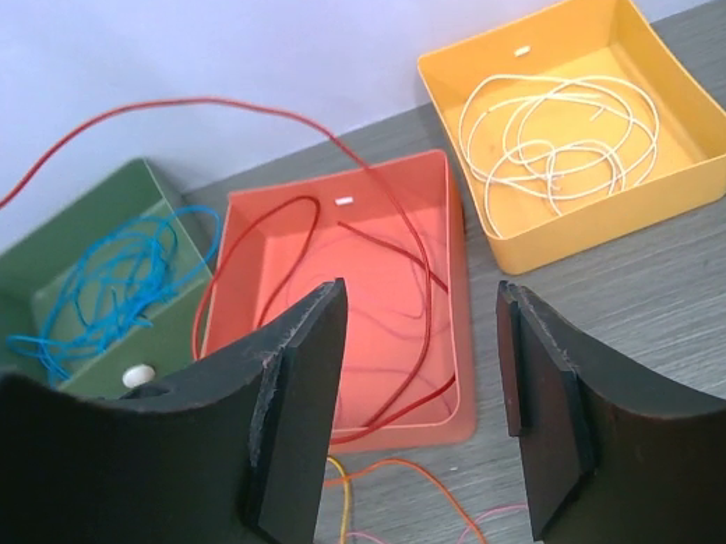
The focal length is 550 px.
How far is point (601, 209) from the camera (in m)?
0.363
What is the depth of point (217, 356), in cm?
9.3
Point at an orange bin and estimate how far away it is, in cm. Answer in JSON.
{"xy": [384, 283], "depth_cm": 43.6}
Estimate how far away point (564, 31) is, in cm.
47.7
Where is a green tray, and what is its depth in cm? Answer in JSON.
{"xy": [21, 281], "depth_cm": 51.3}
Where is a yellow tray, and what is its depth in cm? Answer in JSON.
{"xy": [592, 34], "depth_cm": 48.7}
